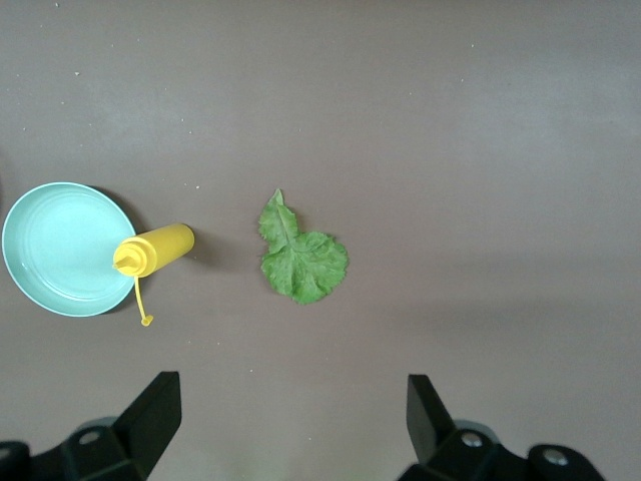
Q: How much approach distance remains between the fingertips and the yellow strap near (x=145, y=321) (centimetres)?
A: 30.6 centimetres.
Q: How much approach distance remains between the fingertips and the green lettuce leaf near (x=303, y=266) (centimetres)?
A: 40.6 centimetres.
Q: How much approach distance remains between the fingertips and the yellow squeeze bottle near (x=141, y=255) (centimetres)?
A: 26.6 centimetres.
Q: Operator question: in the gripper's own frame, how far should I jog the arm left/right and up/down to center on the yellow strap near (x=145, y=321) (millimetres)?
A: Left: 204 millimetres and down: 73 millimetres.
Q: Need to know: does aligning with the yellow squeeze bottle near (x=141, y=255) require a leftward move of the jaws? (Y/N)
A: Y.
